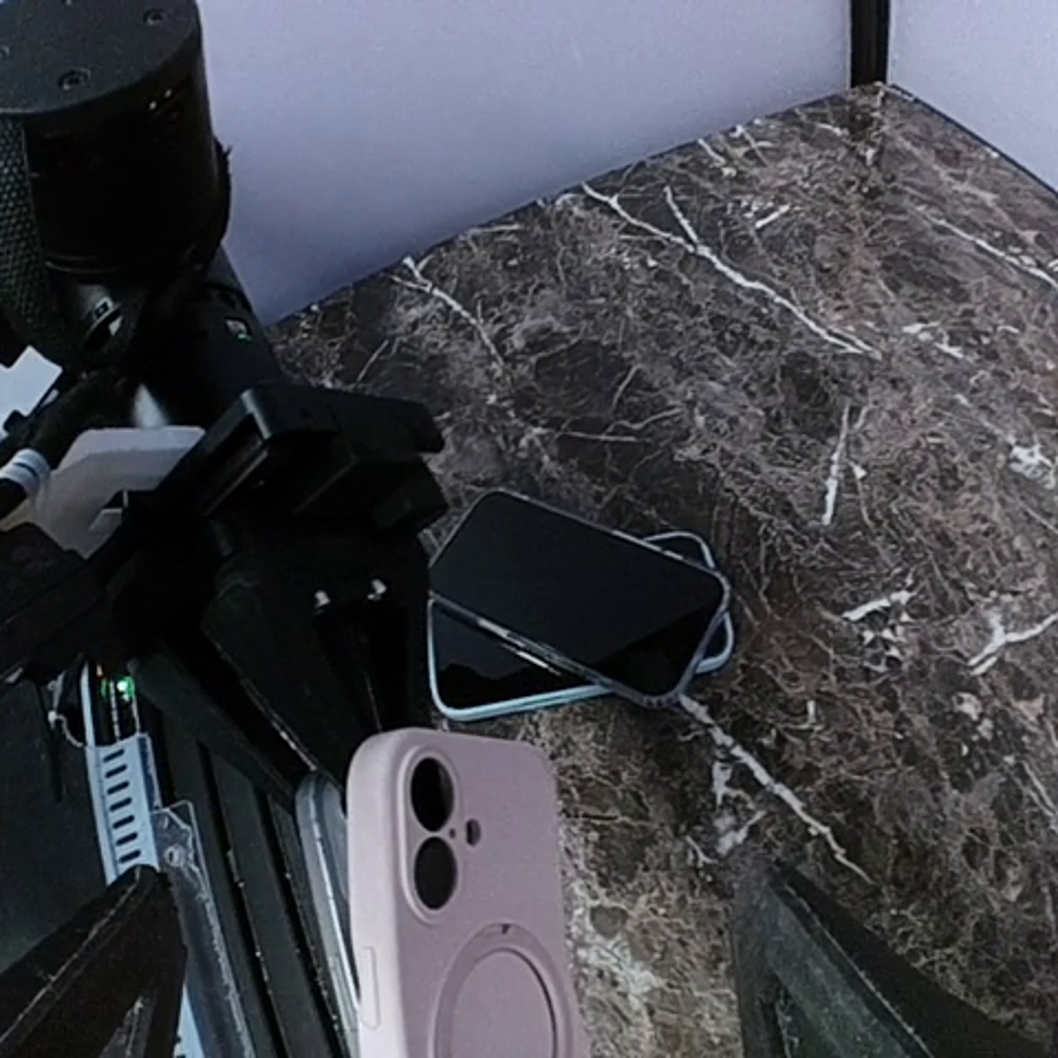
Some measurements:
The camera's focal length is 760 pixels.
(1) Quick check: width of the phone at (576, 594)?
Solution: around 74 mm
(2) Work out how far the phone at (576, 594) is from the pink case at (468, 979).
Solution: around 238 mm
(3) Which of the phone at (576, 594) and the pink case at (468, 979) is at the front, depth-wise?
Solution: the pink case
